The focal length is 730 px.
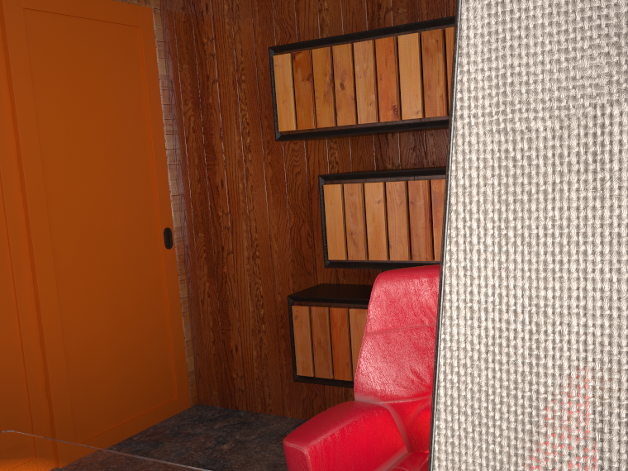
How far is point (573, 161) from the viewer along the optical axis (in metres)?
0.28

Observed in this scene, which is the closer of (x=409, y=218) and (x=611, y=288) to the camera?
(x=611, y=288)

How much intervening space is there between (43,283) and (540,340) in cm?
309

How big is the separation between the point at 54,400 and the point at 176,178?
1281mm

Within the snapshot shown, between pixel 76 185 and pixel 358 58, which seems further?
pixel 76 185

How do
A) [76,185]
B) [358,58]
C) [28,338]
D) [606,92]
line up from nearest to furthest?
1. [606,92]
2. [358,58]
3. [28,338]
4. [76,185]

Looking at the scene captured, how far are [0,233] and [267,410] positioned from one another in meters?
1.55

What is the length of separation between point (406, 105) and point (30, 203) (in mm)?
1598

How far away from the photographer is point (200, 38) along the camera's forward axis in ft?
11.9

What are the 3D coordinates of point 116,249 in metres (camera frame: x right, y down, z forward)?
(-0.94, 0.07, 3.48)

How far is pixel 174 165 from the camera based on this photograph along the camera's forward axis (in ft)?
12.5

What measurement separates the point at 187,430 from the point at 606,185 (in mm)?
3511

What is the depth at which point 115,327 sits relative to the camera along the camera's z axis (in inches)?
137

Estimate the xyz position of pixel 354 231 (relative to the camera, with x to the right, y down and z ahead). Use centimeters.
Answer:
(17, -1, 296)

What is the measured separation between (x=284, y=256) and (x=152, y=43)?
4.13 ft

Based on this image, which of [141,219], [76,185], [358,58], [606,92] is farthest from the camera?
[141,219]

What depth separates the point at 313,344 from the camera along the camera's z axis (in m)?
3.13

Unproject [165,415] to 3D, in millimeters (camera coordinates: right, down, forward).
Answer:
(-763, 924, 3741)

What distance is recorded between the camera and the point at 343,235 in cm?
299

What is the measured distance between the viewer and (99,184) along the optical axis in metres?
3.40

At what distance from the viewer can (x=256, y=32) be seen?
346cm

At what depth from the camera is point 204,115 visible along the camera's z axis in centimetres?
368
